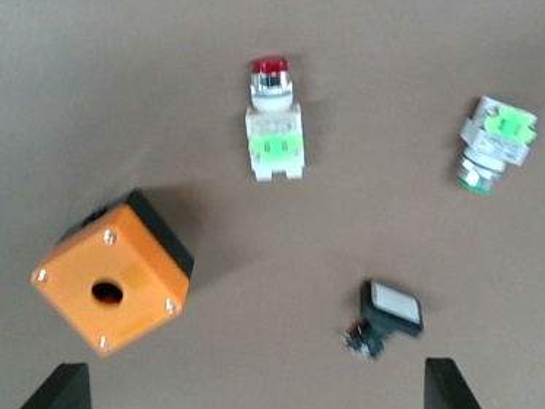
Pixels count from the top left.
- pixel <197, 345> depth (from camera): 48.6cm.
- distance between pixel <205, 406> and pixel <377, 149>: 27.7cm.
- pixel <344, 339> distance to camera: 48.2cm.
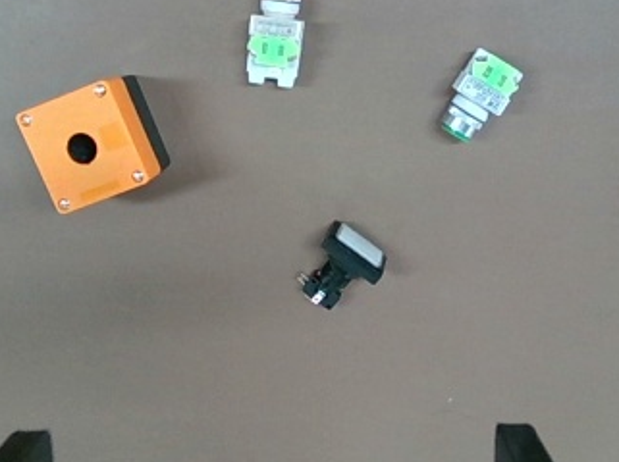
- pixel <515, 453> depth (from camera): 13.9cm.
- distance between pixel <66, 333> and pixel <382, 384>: 26.3cm.
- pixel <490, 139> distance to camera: 55.9cm.
